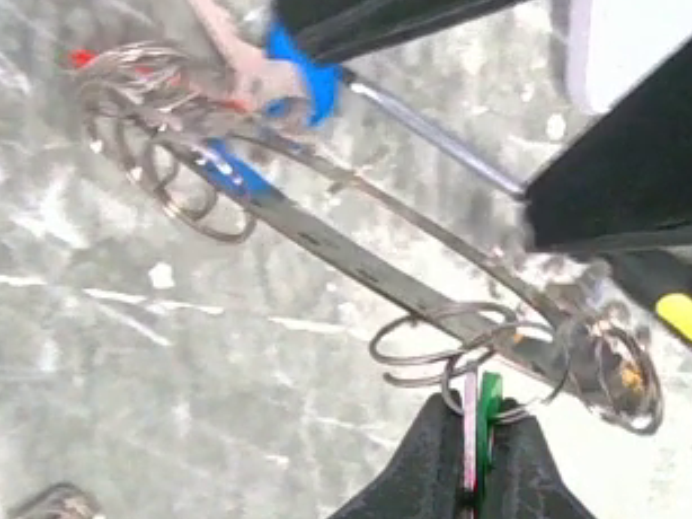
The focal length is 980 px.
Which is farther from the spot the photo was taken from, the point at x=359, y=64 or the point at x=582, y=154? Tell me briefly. The point at x=359, y=64 is the farther one.
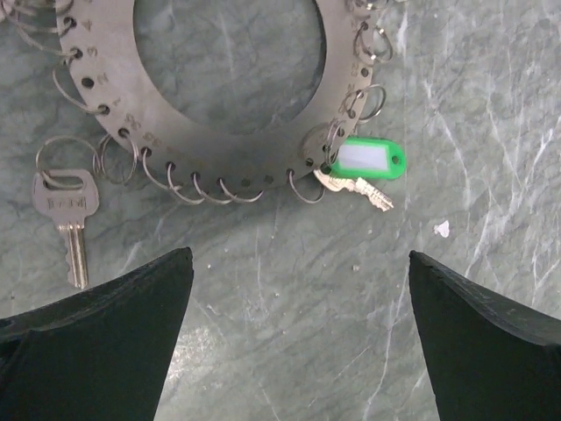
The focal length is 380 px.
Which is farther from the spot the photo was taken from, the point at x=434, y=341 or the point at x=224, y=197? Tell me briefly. The point at x=224, y=197 is the farther one.
